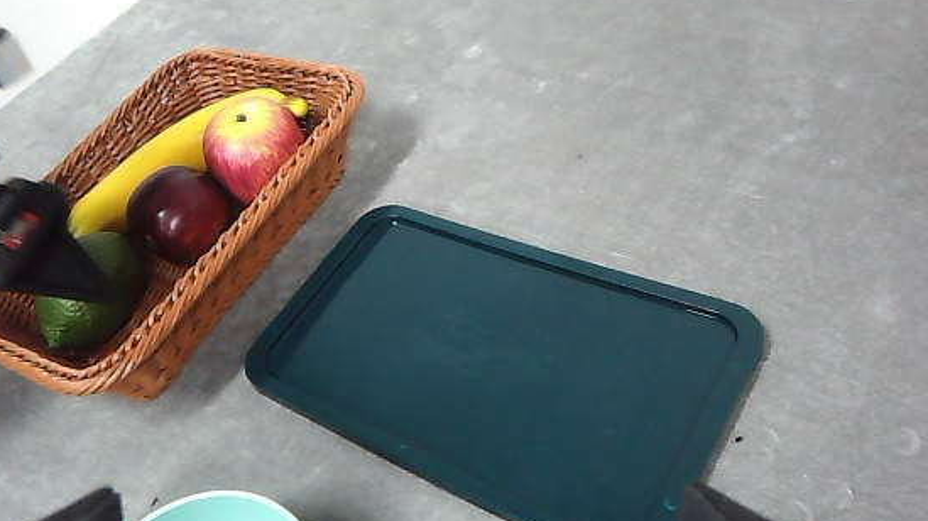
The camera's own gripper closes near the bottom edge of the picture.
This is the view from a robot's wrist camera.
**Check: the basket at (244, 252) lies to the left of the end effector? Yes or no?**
Yes.

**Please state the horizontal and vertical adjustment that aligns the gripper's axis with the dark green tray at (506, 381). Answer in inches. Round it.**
Right by 2 inches / down by 4 inches.

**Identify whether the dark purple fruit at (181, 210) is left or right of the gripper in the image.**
Left.

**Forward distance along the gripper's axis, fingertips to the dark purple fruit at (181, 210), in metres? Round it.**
0.38 metres.

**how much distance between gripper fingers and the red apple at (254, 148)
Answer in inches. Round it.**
16 inches.

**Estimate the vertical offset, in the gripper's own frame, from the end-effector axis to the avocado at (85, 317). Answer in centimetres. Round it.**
Down by 9 centimetres.

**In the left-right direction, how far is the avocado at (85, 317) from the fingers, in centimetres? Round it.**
Left by 20 centimetres.

